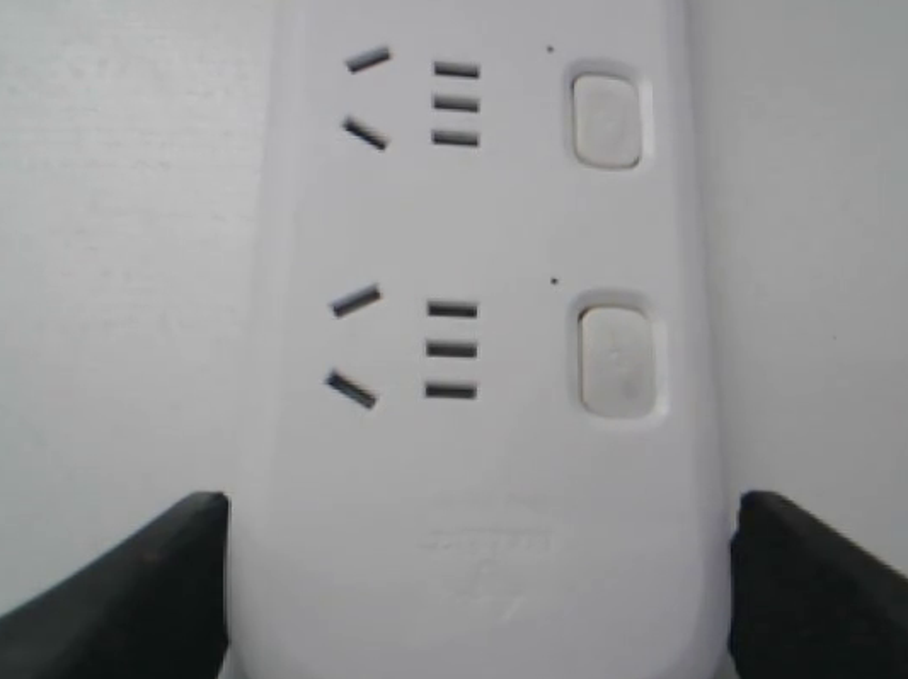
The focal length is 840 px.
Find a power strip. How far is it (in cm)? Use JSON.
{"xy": [482, 455], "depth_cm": 11.3}
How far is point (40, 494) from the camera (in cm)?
13.6
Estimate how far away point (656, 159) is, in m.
0.137
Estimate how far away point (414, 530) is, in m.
0.109
